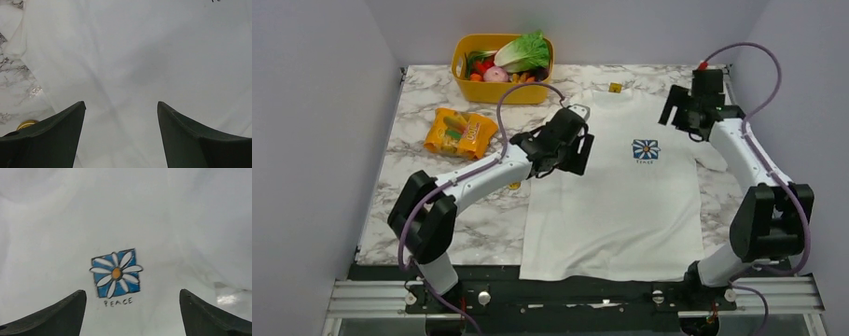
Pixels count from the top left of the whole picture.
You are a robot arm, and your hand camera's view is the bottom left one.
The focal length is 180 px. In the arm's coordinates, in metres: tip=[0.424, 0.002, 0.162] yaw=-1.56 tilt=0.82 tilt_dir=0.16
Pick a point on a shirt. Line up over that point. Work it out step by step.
Shirt: pixel (132, 292)
Going straight down, the gripper lands at: (148, 276)
Error right in the image ≈ -0.026 m
Error up in the image ≈ -0.026 m
Image right, in the arm's axes = (cos(yaw), sin(yaw)) = (cos(-1.56), sin(-1.56)) = (0.011, -1.000)
Image up, in the arm's axes = (-sin(yaw), cos(yaw)) = (1.000, 0.011)
Move = error right × image right + error up × image up = -0.026 × (0.011, -1.000) + (-0.026) × (1.000, 0.011) = (-0.026, 0.026) m
New position = tip + move = (0.424, 0.002) + (-0.026, 0.026) = (0.398, 0.028) m
Length of the move = √((-0.026)² + 0.026²) = 0.037 m
Lined up before the move (within 0.02 m)? 0.037 ≥ 0.02, so no
